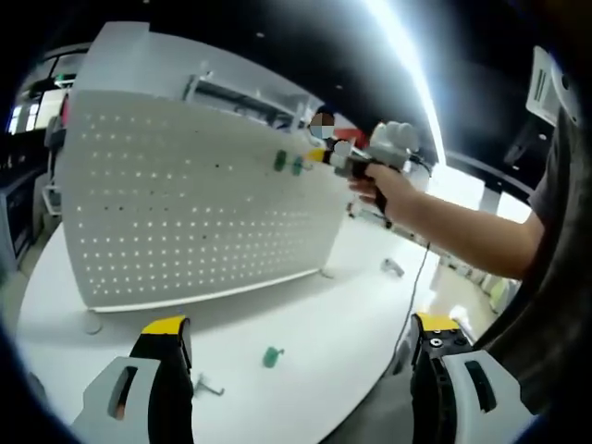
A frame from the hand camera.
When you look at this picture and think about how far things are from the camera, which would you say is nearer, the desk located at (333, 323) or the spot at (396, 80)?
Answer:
the desk located at (333, 323)
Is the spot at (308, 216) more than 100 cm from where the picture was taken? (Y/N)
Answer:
N
